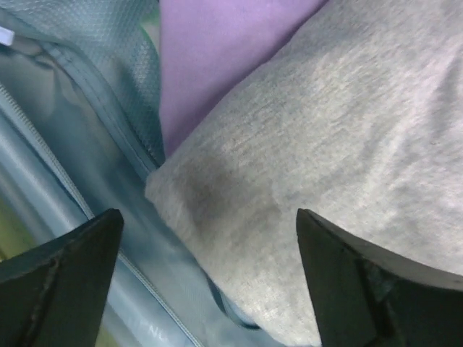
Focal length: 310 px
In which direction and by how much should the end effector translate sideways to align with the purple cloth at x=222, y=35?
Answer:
Right 0.3 in.
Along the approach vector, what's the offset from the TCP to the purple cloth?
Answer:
2.8 in.
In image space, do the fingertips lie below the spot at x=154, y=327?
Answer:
No.
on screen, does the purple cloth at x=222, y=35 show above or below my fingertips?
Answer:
Above.
